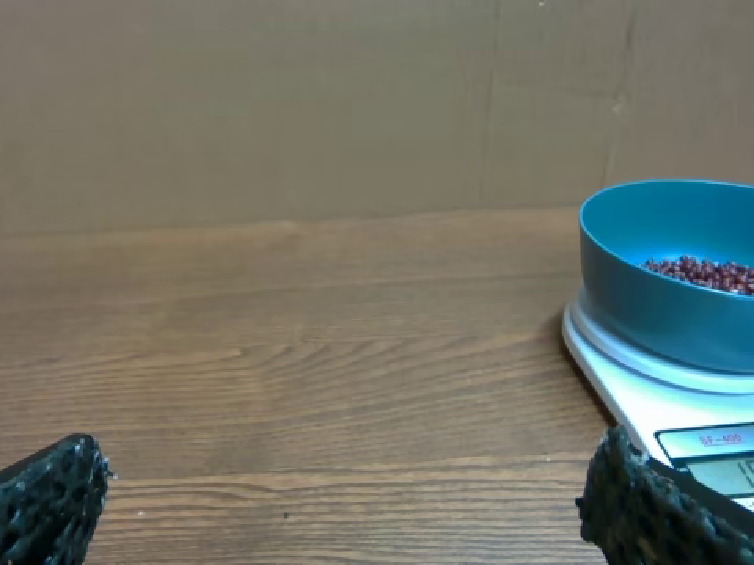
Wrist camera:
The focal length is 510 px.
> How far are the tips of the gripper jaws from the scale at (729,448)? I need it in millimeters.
Around 277 mm to the scale at (729,448).
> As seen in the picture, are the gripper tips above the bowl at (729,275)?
No.
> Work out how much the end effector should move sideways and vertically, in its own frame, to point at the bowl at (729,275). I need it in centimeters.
The gripper should go 26.2 cm to the right and 7.8 cm down.
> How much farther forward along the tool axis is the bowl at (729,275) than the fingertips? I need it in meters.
Looks like 0.250 m.
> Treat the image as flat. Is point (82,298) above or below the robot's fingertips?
Point (82,298) appears above the robot's fingertips in the image.
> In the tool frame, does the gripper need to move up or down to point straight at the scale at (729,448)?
You'd move down.
